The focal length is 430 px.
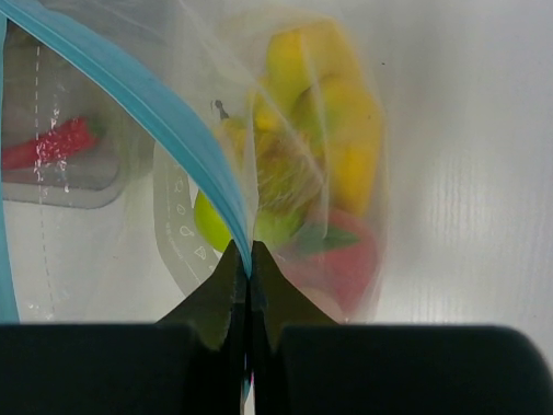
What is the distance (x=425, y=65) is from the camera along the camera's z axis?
320mm

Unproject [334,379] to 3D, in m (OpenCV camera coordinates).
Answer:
(0.004, 0.013, 0.032)

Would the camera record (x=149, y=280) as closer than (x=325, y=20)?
No

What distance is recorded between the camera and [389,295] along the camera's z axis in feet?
1.135

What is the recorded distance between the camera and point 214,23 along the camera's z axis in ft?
1.160

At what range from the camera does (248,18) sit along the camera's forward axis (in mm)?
350

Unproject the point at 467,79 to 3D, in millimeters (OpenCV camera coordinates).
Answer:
(137, -92, 312)

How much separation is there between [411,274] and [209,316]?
28.4cm

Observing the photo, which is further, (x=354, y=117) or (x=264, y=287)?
(x=354, y=117)

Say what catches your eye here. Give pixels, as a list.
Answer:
- light green fruit (216, 223)
- zip-top bag (95, 147)

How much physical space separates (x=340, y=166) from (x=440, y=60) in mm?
106

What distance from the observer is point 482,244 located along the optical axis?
32.1 cm

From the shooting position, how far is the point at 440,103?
319 mm

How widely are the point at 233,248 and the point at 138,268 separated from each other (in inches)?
12.56

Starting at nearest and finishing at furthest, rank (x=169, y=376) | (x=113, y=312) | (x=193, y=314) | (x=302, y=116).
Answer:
(x=169, y=376) → (x=193, y=314) → (x=302, y=116) → (x=113, y=312)

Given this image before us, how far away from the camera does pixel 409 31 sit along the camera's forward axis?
1.051 ft

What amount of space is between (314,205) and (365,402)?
280mm

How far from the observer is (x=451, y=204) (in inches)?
12.78
